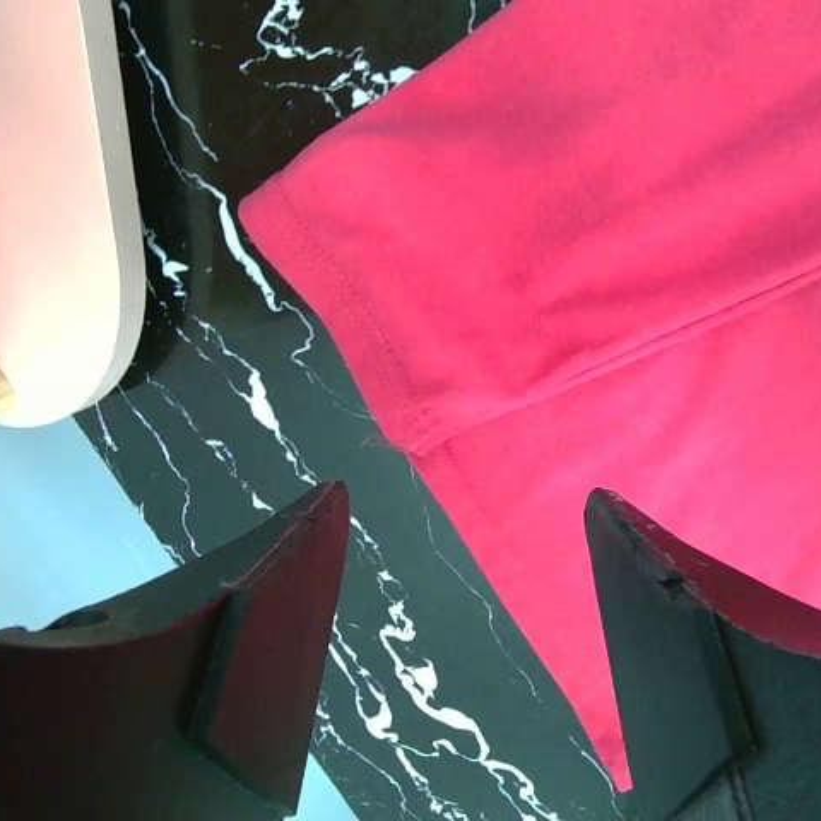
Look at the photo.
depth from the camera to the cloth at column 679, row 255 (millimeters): 222
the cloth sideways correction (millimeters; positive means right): 70
